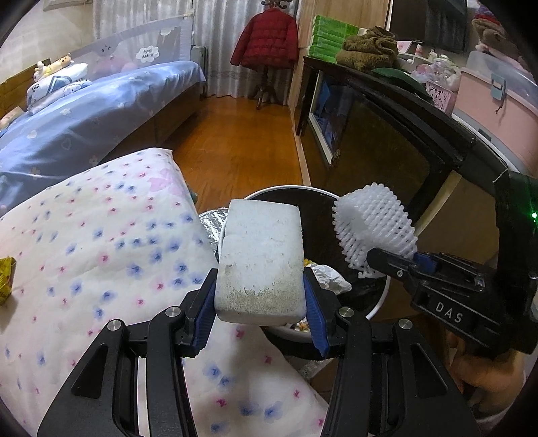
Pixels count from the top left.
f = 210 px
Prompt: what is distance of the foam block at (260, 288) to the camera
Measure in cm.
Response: 9.9 centimetres

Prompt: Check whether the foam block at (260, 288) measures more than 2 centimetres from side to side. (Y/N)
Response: Y

